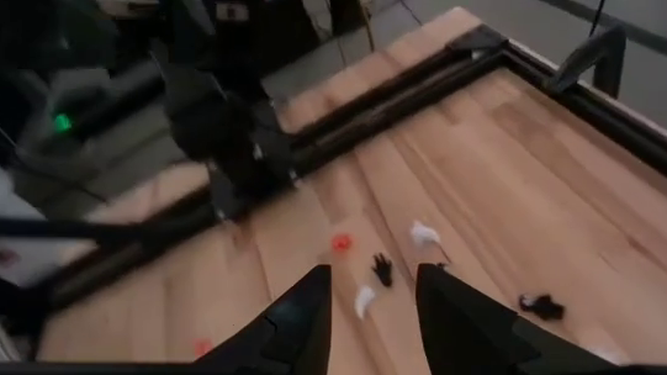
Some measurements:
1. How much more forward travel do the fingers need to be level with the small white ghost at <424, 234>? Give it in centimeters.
28.6 cm.
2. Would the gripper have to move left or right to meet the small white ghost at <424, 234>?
The small white ghost at <424, 234>? right.
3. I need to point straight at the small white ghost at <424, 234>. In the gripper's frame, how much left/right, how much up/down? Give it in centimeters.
Shift 8.1 cm right and 11.1 cm down.
